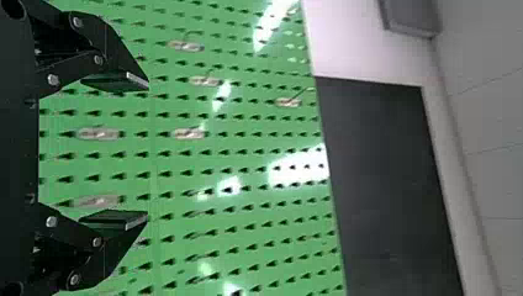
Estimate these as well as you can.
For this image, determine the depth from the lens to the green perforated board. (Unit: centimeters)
68.9 centimeters.

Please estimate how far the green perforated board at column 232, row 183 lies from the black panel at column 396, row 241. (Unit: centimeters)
65.4 centimeters.

